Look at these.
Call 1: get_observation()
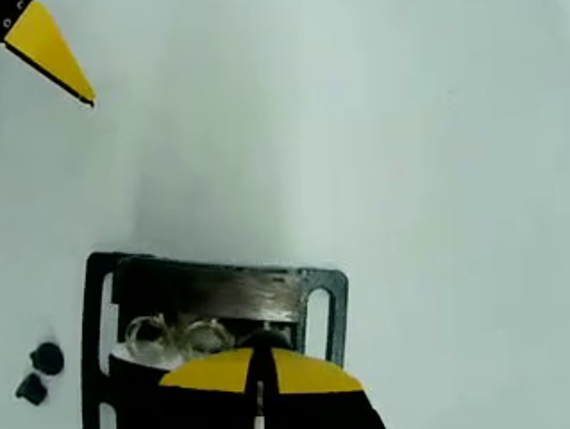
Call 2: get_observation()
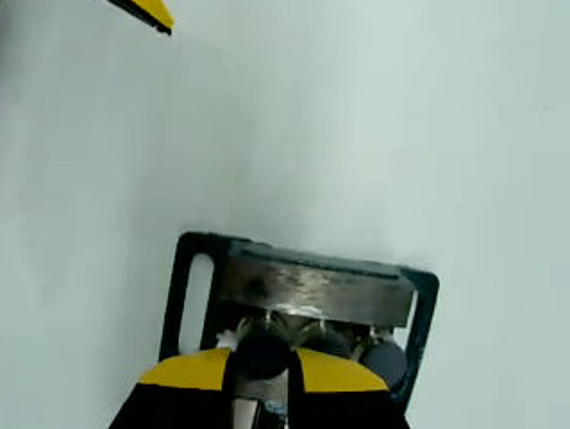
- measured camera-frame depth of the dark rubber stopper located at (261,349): 121mm
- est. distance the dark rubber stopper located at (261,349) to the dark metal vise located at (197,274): 77mm
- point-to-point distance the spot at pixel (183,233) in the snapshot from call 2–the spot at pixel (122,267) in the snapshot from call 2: 39mm
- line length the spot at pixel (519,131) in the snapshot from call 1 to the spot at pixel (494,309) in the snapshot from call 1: 122mm
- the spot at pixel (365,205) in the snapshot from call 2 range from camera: 192mm
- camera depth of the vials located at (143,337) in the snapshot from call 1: 141mm
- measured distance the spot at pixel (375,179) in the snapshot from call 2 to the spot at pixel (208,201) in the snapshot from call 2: 87mm
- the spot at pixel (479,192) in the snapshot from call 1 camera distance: 213mm
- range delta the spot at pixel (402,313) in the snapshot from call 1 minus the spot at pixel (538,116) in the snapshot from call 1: -32mm
